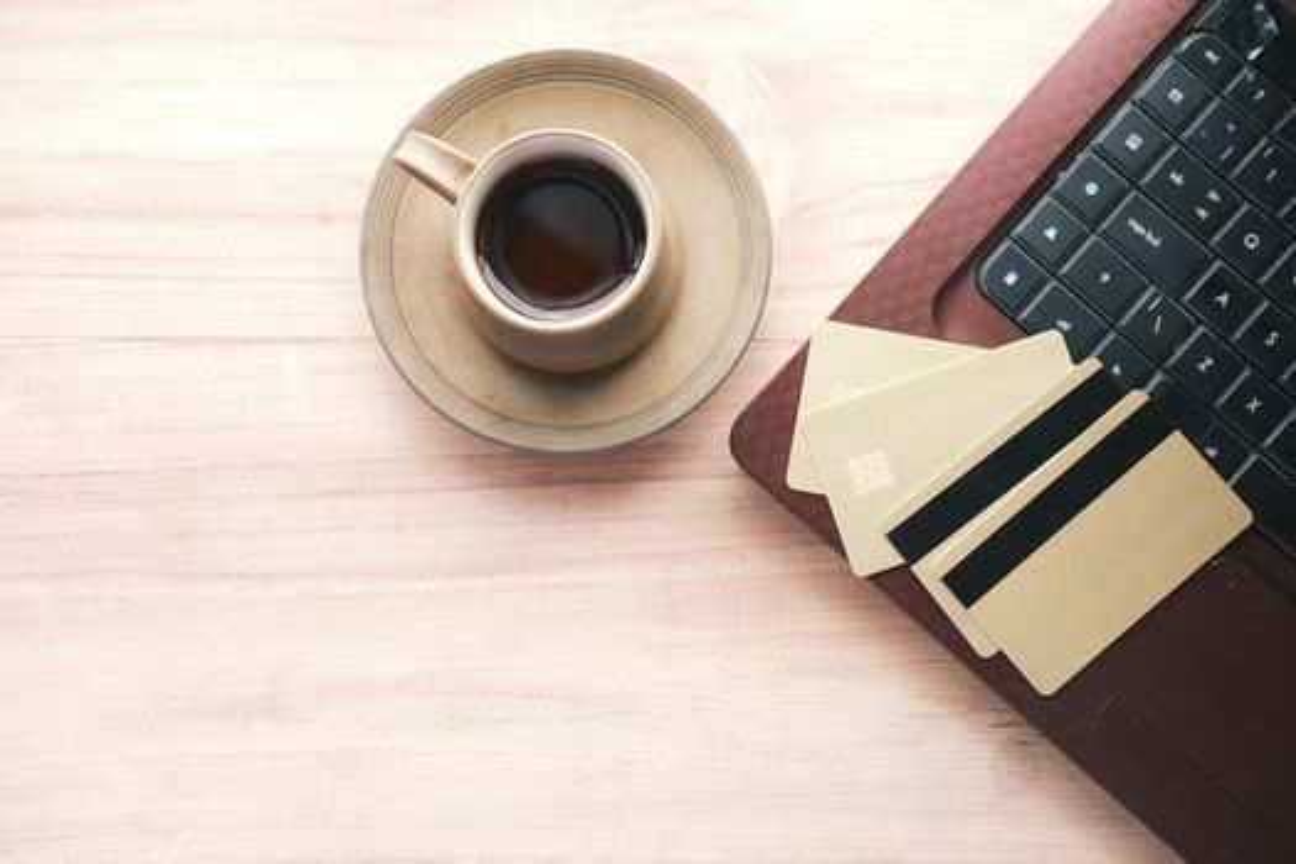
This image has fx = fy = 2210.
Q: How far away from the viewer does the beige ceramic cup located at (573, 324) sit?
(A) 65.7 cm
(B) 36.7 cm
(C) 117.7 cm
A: (A) 65.7 cm
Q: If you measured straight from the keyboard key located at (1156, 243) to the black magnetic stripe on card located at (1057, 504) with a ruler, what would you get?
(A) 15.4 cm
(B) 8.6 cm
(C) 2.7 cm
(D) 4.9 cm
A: (B) 8.6 cm
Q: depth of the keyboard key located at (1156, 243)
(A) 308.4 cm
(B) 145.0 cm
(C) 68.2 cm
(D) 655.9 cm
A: (C) 68.2 cm
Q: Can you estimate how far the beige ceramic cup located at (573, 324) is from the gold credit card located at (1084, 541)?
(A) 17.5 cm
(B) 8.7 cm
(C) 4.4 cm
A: (A) 17.5 cm
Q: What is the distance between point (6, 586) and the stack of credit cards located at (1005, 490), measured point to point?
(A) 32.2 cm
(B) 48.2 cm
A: (A) 32.2 cm
